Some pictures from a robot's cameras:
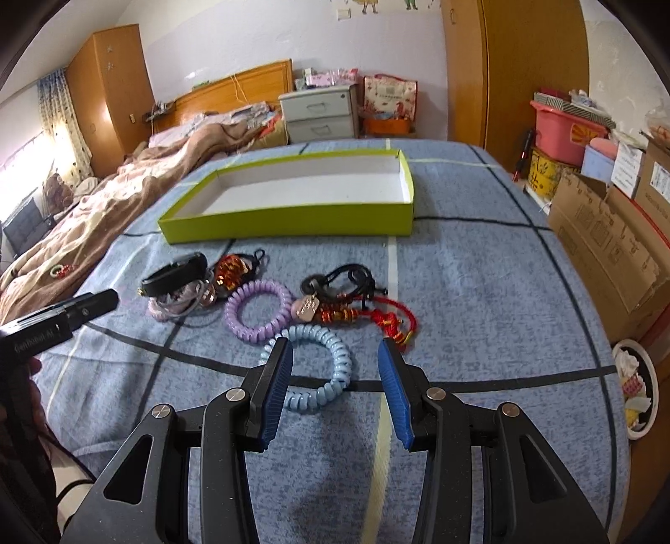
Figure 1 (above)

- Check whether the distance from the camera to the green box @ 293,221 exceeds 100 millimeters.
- yes
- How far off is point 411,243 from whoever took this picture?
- 208 millimeters
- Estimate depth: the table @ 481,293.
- 161 millimeters
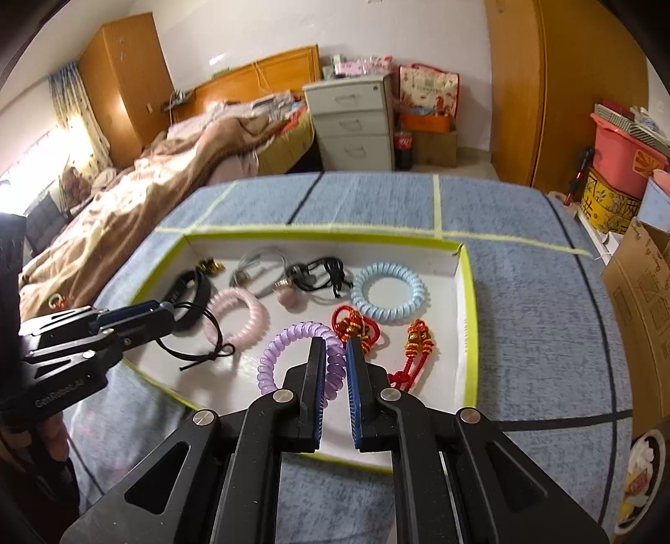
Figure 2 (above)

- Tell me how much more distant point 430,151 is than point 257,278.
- 1068 millimeters
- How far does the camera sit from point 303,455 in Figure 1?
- 105 millimeters
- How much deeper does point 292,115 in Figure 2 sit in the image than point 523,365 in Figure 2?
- 1029 millimeters
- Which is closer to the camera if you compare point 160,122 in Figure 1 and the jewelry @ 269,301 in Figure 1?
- the jewelry @ 269,301 in Figure 1
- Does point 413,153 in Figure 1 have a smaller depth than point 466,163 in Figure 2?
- yes
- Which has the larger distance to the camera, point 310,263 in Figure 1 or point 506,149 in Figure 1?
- point 506,149 in Figure 1
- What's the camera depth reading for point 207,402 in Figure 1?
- 128 millimeters
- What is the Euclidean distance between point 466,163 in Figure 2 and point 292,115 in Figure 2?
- 1082 millimeters
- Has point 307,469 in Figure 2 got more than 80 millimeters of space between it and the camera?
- yes
